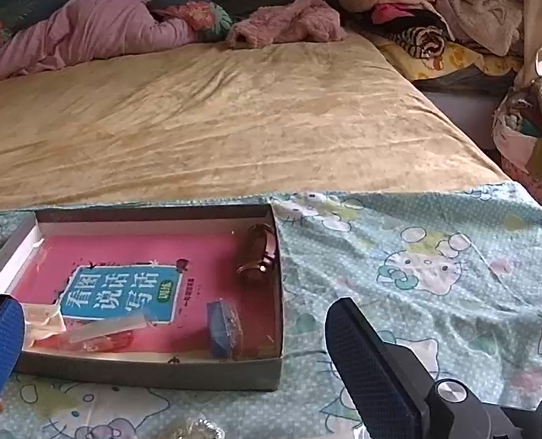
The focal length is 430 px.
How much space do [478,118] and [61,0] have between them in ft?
5.60

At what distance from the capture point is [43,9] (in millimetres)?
1270

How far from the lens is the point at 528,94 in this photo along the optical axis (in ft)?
4.41

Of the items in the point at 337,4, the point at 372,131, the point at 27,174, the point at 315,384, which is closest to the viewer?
the point at 315,384

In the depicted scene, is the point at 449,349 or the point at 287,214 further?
the point at 287,214

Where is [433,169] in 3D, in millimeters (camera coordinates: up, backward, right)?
(74, -633, 260)

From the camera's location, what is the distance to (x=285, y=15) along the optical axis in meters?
1.45

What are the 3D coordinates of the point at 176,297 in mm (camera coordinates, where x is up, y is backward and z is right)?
(-77, -402, -90)

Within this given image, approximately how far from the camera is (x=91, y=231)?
489 millimetres

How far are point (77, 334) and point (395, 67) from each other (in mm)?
1493

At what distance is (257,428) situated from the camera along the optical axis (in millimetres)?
289

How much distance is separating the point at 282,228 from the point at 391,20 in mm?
1331

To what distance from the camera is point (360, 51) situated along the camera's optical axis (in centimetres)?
128.1

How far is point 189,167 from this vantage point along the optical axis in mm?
650

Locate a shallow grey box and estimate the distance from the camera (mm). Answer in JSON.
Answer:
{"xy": [150, 369], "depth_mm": 299}

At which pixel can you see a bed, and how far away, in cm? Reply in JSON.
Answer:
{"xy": [178, 123], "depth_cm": 79.5}

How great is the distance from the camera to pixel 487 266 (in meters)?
0.43

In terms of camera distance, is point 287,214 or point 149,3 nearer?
point 287,214

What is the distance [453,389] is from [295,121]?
76.0 cm
